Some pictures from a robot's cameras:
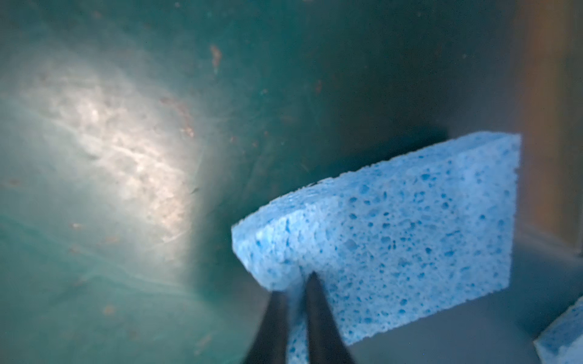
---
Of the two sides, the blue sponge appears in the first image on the right.
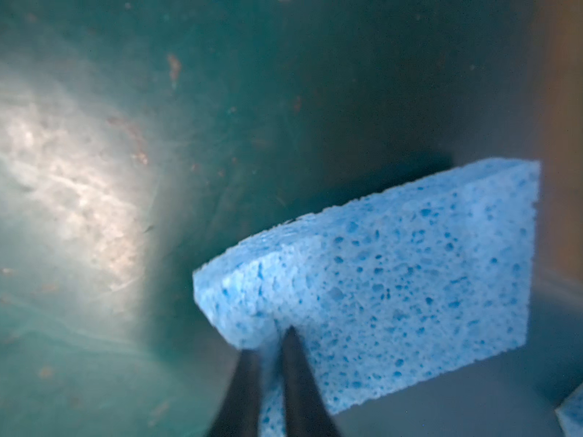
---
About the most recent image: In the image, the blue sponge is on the right.
